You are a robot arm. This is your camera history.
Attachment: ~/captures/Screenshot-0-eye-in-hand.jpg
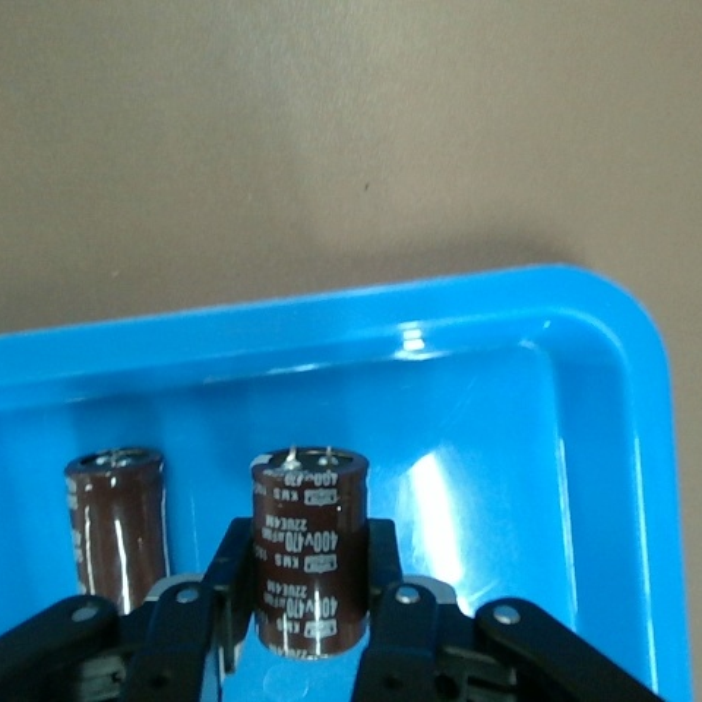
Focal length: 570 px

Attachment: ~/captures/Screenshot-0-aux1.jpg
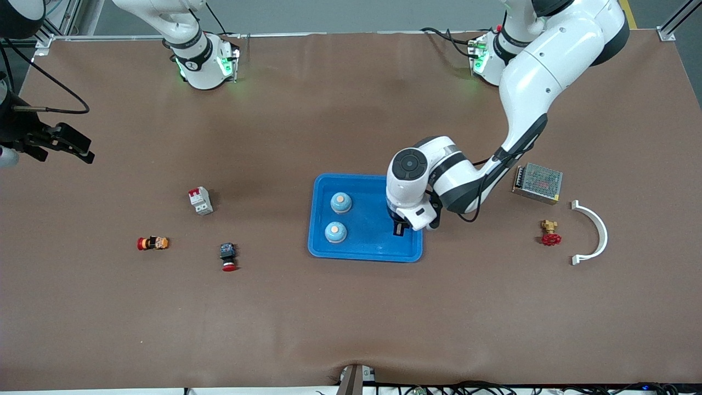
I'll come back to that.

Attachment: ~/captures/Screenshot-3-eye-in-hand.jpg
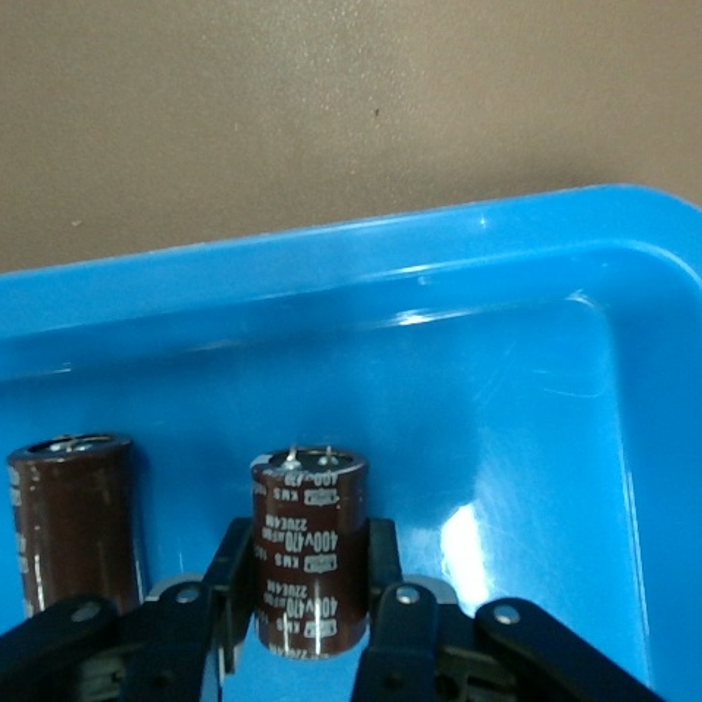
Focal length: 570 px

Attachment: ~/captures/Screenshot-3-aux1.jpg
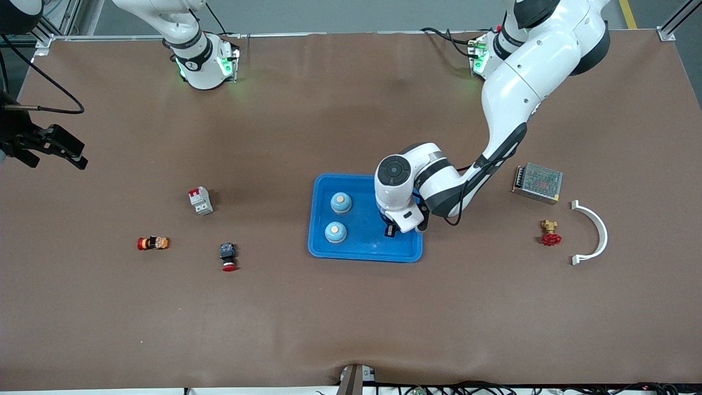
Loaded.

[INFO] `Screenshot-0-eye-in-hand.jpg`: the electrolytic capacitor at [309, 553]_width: 3cm.
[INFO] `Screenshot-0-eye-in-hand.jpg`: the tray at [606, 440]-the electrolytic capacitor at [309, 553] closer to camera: The electrolytic capacitor.
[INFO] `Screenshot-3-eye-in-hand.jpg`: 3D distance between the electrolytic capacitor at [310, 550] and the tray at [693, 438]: 10cm.
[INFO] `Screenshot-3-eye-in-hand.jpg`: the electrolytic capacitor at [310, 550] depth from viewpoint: 13cm.
